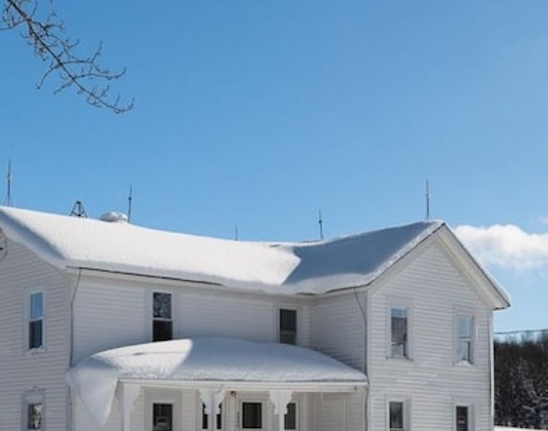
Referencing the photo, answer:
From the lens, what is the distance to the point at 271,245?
3305cm

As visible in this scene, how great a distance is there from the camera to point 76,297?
2551cm

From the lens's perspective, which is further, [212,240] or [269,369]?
[212,240]

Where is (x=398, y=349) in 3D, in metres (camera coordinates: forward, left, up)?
(29.66, -3.22, -3.48)

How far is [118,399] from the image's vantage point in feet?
81.0

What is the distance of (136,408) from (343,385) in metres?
5.20

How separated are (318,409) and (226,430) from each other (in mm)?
2973

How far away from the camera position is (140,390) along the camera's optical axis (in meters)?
25.4

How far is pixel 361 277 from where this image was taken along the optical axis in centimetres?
2863

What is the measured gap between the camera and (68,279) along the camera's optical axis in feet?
83.7

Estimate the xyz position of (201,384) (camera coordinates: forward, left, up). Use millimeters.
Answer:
(25227, 1597, -3752)

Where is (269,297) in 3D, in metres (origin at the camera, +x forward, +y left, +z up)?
(29.62, 0.11, -2.12)

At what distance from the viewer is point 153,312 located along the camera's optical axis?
88.5 feet

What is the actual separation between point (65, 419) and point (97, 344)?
1819mm

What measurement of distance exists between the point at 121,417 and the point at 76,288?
305 cm

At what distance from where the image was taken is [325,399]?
96.1 feet

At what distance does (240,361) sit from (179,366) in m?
1.76

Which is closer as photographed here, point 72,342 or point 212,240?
point 72,342

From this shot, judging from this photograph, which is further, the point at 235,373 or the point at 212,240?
the point at 212,240

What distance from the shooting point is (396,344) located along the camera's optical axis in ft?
97.2

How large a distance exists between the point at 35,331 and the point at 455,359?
37.4 feet
